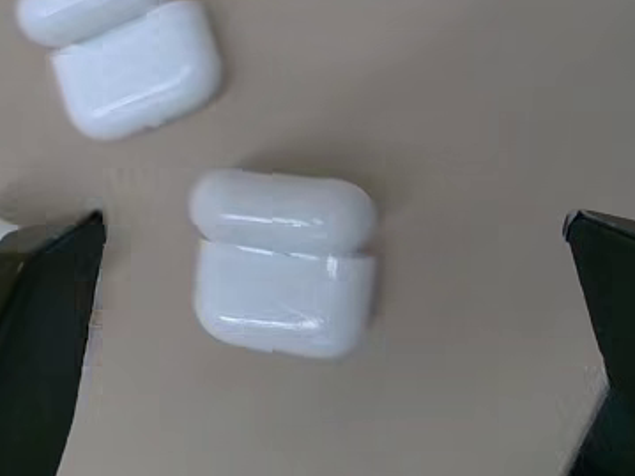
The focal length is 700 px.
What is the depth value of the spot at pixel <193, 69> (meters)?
roughly 0.190 m

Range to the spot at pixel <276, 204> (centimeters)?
roughly 17.8 cm

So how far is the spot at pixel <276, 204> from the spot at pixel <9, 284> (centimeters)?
roughly 11.2 cm

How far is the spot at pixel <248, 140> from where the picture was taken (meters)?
roughly 0.201 m

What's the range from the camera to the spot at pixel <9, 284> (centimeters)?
roughly 6.9 cm

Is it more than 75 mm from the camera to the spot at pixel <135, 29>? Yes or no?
yes

